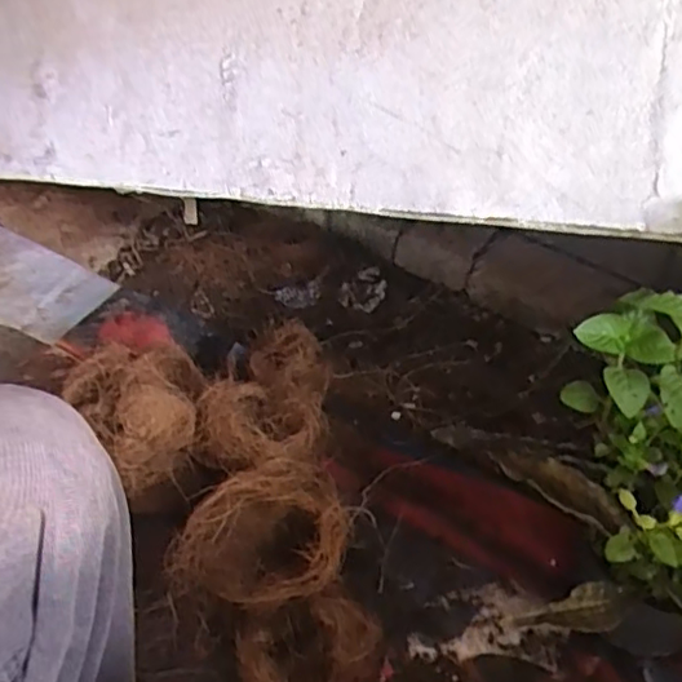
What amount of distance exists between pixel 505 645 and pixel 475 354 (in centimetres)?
36.1

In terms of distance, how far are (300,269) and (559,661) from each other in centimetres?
55.6

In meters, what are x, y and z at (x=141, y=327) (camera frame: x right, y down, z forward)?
(-0.241, -0.016, 0.881)

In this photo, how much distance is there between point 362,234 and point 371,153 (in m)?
0.342

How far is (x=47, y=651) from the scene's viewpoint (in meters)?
0.333

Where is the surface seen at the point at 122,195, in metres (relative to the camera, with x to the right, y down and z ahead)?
(-0.306, -0.203, 1.019)

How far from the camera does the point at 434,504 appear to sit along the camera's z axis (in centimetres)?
76.1

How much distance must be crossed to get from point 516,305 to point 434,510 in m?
0.306

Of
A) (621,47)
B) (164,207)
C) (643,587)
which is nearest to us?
(621,47)

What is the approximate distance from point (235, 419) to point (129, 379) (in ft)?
0.322

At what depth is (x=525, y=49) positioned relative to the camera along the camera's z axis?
21.70 inches

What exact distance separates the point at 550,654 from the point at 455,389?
1.056 ft

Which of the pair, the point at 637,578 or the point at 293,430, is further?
the point at 293,430

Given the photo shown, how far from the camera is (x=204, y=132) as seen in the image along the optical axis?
692 millimetres

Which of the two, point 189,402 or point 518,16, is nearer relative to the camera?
point 518,16

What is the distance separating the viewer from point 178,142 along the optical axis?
701mm

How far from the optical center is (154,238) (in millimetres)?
1035

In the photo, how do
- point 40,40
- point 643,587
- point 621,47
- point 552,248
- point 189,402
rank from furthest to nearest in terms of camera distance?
point 552,248
point 40,40
point 189,402
point 643,587
point 621,47

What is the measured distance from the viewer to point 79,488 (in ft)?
1.112

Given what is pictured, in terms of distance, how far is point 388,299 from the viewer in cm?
96.8

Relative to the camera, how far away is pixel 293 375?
2.463ft

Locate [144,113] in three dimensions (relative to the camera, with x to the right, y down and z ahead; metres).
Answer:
(-0.193, -0.223, 0.715)

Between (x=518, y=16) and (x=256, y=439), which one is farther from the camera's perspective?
(x=256, y=439)
